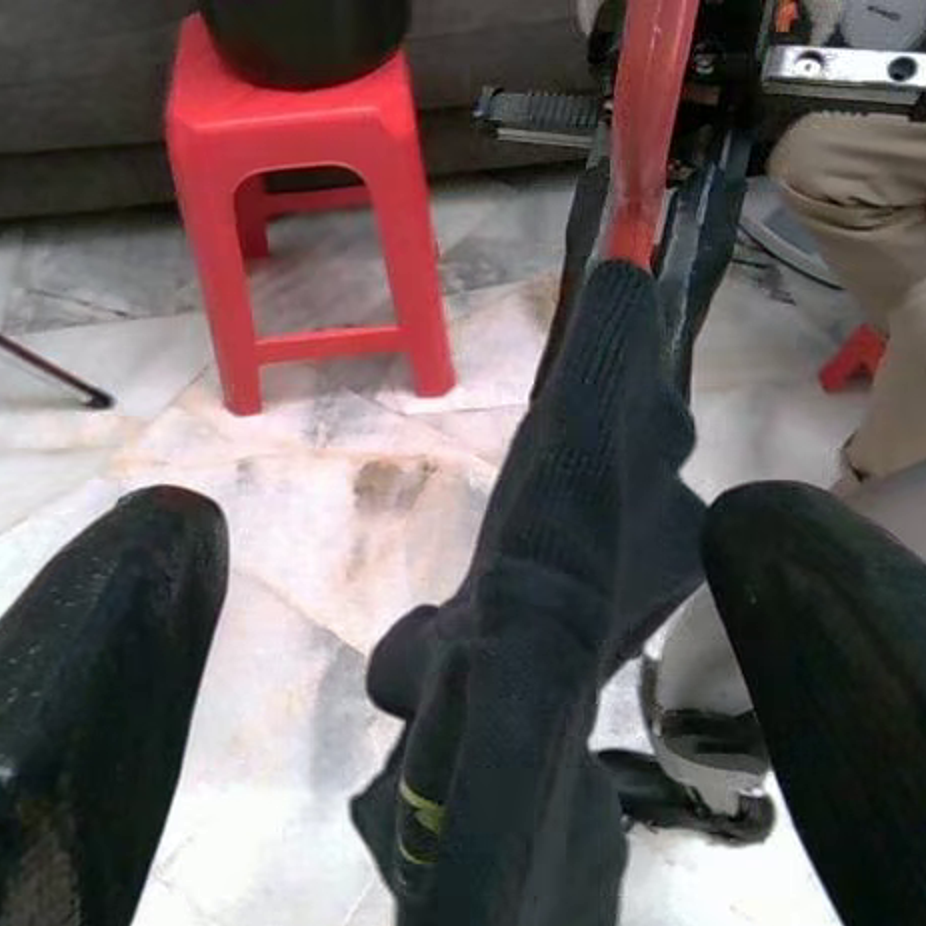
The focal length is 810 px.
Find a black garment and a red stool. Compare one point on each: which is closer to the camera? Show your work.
Black garment: pixel (489, 821), depth ≈ 9.8 cm
Red stool: pixel (235, 131), depth ≈ 87.6 cm
Depths: 9.8 < 87.6
Closer: black garment
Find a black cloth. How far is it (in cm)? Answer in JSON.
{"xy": [31, 829], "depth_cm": 5.8}
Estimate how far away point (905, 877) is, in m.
0.066
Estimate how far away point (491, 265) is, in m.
1.339
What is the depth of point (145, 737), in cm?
7.2
